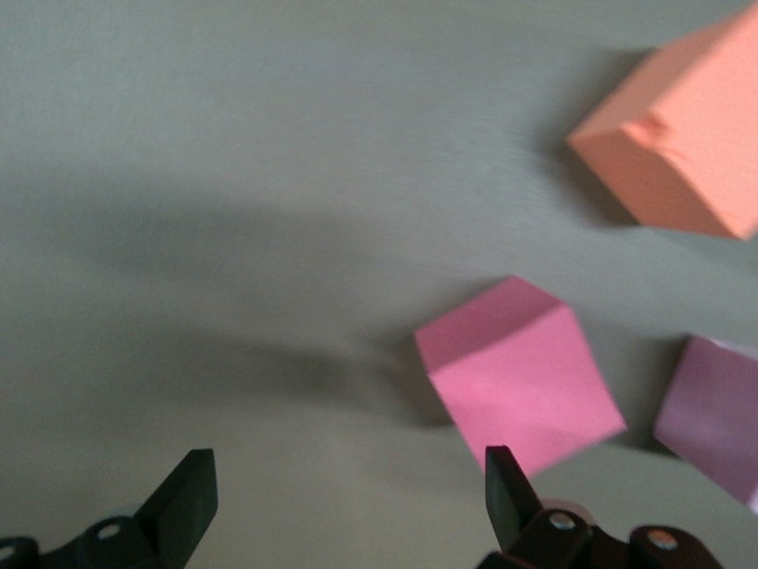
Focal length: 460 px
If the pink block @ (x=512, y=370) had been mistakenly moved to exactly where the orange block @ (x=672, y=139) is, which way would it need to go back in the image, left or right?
left
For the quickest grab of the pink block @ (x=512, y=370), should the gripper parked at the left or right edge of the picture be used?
right
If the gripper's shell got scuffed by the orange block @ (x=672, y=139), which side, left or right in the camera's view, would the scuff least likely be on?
left
